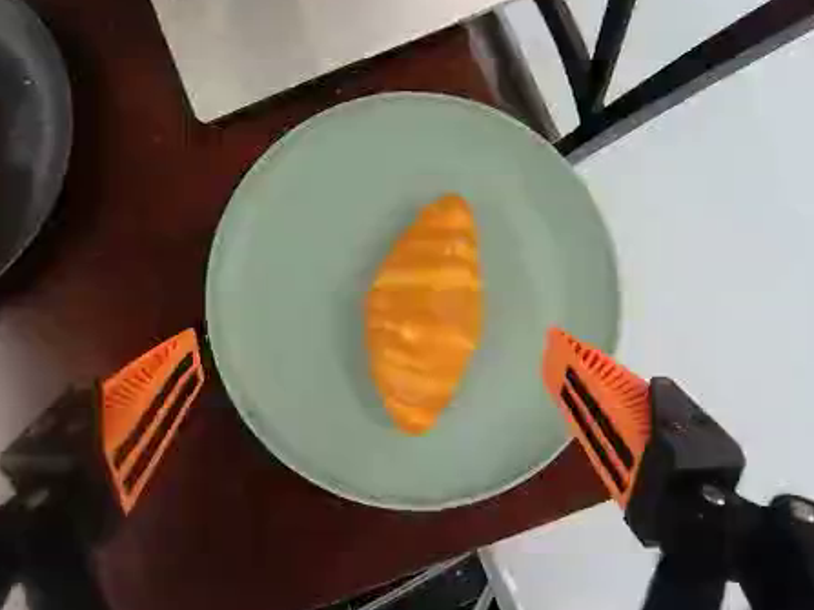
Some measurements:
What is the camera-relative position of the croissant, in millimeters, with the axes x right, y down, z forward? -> (31, 35, 233)
